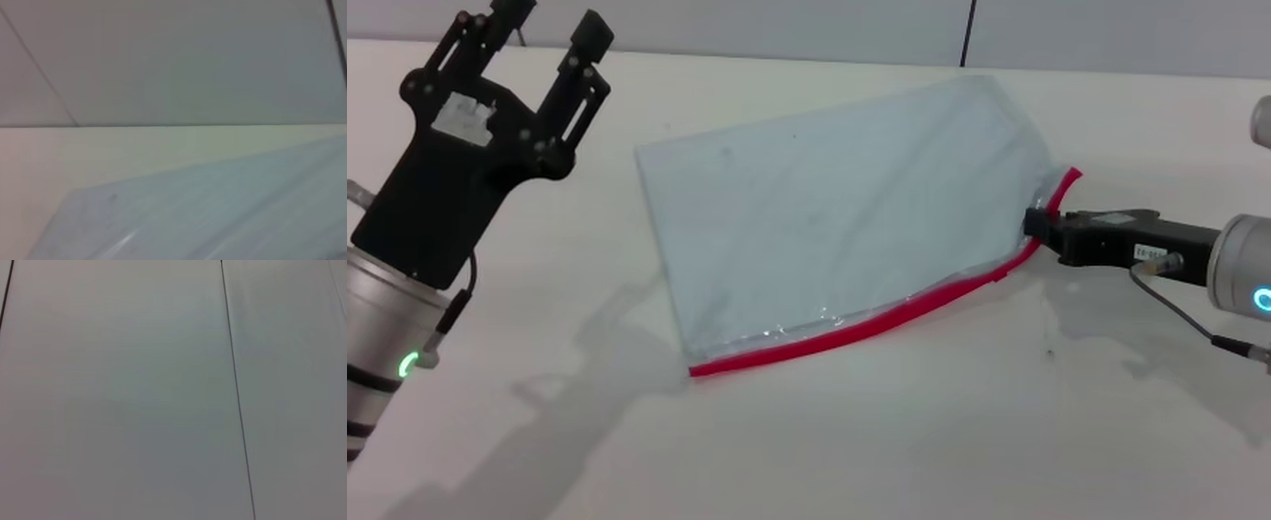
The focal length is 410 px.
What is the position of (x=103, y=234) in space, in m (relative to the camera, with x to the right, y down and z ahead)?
(-0.066, 0.099, 0.392)

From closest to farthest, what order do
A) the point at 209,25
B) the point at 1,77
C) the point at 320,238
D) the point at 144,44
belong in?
the point at 320,238, the point at 209,25, the point at 144,44, the point at 1,77

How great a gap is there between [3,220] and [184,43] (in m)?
0.292

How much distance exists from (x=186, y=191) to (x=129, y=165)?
0.105m

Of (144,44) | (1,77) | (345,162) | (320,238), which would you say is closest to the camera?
(320,238)

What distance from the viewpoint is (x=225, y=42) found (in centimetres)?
37.4

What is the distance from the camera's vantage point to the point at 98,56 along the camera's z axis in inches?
19.13

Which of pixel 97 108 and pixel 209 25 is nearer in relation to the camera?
pixel 209 25

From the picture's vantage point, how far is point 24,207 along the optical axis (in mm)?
488

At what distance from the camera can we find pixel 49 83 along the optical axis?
1.905ft

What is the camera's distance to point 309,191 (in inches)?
12.62

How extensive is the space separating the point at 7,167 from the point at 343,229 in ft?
1.571

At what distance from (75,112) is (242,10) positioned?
0.328 metres

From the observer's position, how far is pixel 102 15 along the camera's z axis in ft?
1.438

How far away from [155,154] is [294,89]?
6.86 inches

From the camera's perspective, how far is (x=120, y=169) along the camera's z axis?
470 mm

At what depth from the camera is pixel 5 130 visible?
2.464 ft

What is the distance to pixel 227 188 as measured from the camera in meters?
0.364

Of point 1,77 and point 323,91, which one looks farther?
point 1,77

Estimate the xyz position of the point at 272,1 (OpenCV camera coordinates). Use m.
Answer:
(0.078, -0.102, 0.325)

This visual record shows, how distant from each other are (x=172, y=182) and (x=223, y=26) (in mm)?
158

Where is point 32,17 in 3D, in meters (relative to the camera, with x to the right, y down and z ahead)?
(-0.168, -0.134, 0.505)

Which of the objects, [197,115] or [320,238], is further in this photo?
[197,115]
